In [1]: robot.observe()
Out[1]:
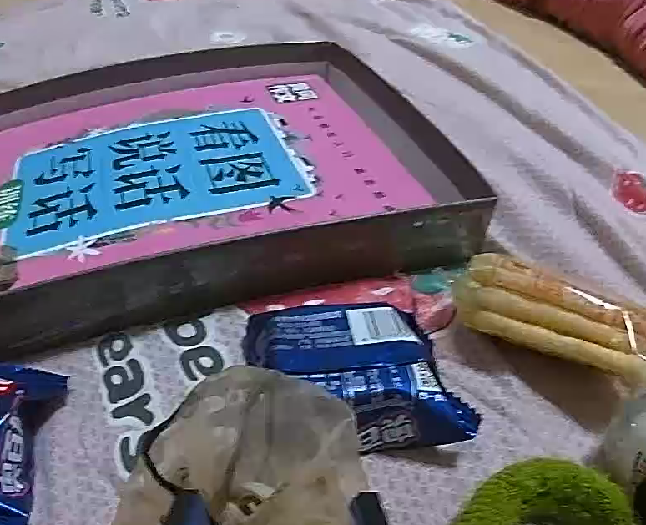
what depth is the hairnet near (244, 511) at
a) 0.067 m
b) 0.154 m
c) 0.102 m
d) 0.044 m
c) 0.102 m
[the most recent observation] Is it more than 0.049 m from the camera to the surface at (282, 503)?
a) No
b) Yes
b) Yes
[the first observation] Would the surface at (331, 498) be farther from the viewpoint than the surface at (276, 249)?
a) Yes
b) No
b) No
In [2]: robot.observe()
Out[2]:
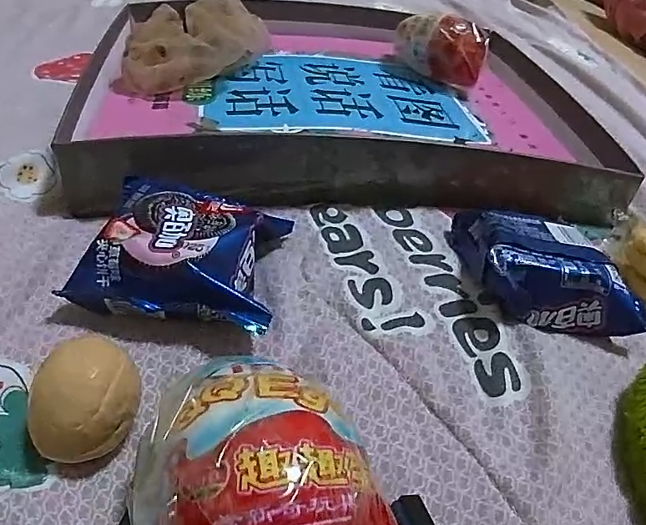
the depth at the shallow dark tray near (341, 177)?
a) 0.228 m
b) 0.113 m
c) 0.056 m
a) 0.228 m
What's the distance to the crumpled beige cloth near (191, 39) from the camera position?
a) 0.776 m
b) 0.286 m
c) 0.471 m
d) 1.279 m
b) 0.286 m
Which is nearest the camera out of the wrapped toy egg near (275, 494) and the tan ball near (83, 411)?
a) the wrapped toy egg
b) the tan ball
a) the wrapped toy egg
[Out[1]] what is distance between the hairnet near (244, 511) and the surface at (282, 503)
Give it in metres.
0.010 m
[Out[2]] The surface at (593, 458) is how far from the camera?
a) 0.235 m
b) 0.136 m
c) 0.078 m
b) 0.136 m
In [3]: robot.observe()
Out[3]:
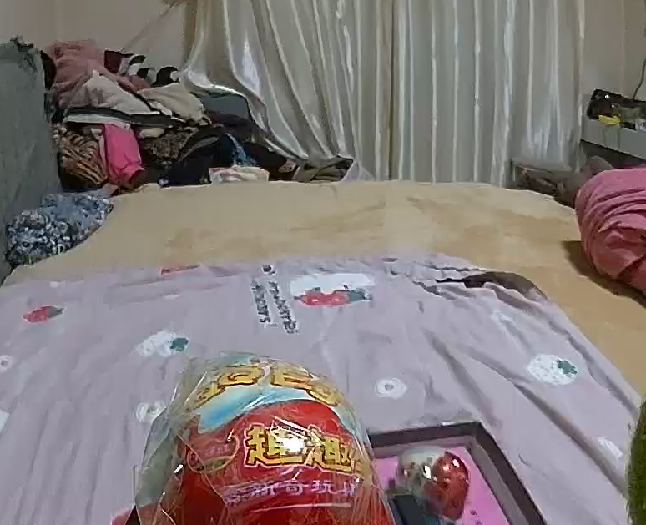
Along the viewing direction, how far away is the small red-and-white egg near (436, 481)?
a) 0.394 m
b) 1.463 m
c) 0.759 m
a) 0.394 m
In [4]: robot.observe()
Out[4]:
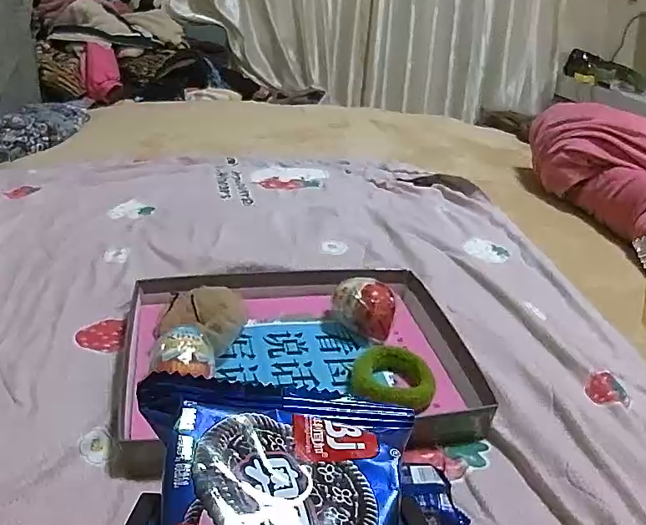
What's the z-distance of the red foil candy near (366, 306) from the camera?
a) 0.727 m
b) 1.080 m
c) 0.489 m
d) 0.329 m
c) 0.489 m
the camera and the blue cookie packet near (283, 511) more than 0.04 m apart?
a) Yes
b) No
a) Yes
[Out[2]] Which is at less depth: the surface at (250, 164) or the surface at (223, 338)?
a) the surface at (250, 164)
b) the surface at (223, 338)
b) the surface at (223, 338)
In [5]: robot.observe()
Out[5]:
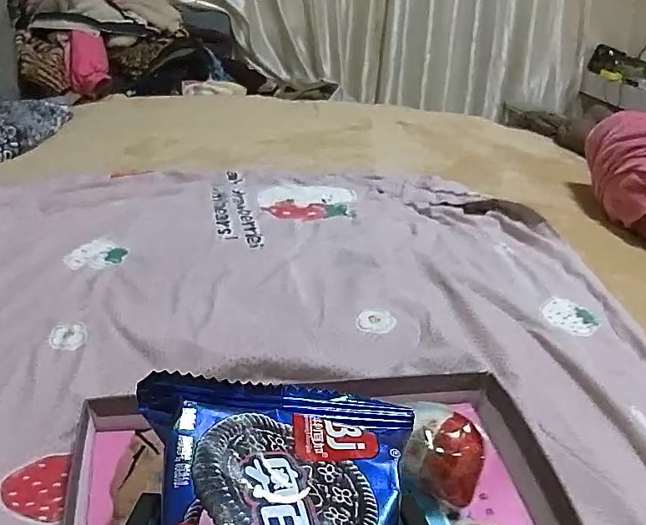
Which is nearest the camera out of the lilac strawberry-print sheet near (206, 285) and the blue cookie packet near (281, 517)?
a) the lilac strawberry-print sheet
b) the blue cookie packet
b) the blue cookie packet
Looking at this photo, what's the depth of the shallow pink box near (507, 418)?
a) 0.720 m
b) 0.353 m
b) 0.353 m
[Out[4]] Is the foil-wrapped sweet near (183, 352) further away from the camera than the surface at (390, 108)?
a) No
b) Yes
a) No
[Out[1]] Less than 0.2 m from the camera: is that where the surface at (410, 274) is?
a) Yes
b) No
b) No
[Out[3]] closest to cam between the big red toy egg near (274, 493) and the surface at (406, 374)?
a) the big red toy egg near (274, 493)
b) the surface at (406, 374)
a) the big red toy egg near (274, 493)
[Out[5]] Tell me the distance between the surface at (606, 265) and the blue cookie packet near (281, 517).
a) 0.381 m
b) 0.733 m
b) 0.733 m
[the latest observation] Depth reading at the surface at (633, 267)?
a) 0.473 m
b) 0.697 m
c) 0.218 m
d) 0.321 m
b) 0.697 m
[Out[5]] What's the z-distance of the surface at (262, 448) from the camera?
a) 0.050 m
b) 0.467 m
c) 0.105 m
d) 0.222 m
c) 0.105 m
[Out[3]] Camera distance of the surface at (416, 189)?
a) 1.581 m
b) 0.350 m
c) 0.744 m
a) 1.581 m
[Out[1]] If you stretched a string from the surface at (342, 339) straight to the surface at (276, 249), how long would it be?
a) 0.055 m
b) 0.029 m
a) 0.055 m
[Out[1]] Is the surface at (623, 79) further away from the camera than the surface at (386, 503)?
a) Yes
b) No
a) Yes
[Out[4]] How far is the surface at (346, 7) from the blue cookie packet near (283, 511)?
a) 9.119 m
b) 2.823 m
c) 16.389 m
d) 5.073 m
b) 2.823 m
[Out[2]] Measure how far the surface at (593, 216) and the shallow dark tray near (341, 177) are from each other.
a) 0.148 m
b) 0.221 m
a) 0.148 m
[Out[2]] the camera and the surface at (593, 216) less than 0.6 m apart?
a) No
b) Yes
b) Yes
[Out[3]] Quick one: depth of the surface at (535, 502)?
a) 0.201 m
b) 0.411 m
b) 0.411 m
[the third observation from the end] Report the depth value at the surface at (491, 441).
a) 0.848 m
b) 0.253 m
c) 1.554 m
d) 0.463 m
d) 0.463 m
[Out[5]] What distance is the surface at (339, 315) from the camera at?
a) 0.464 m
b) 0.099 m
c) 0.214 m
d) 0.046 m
a) 0.464 m
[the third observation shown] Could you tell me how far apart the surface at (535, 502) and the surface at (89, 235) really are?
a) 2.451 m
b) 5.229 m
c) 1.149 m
c) 1.149 m
